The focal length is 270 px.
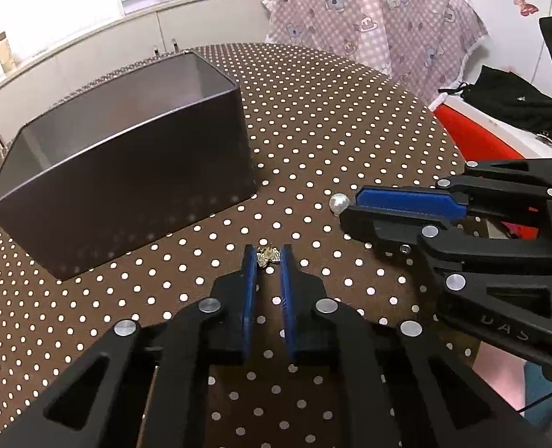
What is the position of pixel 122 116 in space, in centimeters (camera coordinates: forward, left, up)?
(16.5, 11.1, 7.4)

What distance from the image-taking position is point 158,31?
682 millimetres

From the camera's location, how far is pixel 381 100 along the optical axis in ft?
0.72

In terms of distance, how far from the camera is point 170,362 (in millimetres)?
58

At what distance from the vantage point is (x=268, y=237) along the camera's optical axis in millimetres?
142

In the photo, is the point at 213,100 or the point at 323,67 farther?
the point at 323,67

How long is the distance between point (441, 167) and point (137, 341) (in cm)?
19.9

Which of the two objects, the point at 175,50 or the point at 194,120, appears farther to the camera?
the point at 175,50

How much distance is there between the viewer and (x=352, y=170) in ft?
0.56

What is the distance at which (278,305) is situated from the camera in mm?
120

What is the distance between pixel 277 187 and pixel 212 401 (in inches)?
4.78

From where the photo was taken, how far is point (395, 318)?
111 mm

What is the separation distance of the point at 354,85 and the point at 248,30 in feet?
2.81

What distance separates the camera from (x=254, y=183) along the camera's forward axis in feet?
0.52

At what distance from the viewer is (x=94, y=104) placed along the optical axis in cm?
14.7

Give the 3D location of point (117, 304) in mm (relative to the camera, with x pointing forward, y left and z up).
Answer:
(120, 80, -44)

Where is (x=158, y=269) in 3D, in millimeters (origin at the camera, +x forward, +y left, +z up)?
(133, 60, -25)

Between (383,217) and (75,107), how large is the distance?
7.96 inches

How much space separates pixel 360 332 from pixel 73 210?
12.6 cm

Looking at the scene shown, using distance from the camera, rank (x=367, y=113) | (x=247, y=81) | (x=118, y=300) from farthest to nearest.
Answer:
(x=247, y=81)
(x=367, y=113)
(x=118, y=300)

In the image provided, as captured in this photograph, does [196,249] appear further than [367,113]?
No

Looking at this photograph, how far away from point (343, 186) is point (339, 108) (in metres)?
0.09

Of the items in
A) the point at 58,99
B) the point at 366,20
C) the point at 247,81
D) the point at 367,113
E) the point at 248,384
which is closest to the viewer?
the point at 248,384
